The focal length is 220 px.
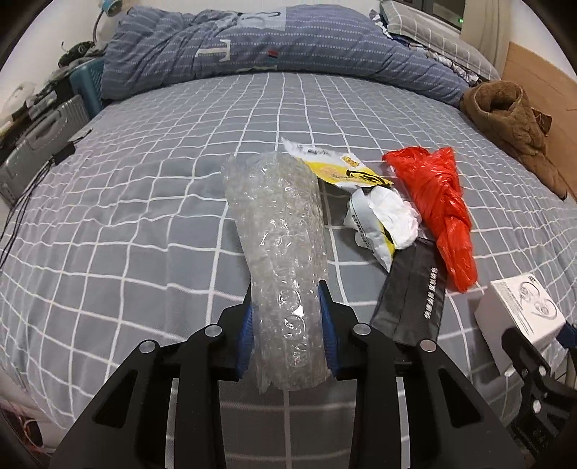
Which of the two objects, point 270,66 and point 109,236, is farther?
point 270,66

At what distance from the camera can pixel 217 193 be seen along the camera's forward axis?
215mm

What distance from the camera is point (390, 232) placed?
0.165 metres

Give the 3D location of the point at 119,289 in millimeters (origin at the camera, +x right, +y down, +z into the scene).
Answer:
(-139, 44, 143)

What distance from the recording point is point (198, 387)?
0.151 ft

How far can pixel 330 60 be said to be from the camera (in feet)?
1.814

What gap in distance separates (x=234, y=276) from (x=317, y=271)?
80 millimetres

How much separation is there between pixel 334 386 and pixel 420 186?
0.185 metres

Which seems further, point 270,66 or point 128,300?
point 270,66

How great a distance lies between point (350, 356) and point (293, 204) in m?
0.074

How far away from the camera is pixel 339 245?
0.182 m

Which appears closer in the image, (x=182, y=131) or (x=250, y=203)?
(x=250, y=203)

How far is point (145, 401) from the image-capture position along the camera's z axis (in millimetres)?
37

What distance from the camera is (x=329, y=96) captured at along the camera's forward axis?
0.455 m

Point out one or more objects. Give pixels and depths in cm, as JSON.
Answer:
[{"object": "shiny red plastic bag", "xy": [439, 213], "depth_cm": 16.9}, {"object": "bubble wrap", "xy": [277, 231], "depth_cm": 10.2}, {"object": "bed", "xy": [144, 188], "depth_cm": 22.2}]

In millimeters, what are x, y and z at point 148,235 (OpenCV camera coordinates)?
(-128, -1, 178)

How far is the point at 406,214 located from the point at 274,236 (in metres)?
0.137

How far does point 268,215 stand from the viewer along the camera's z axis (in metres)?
0.107
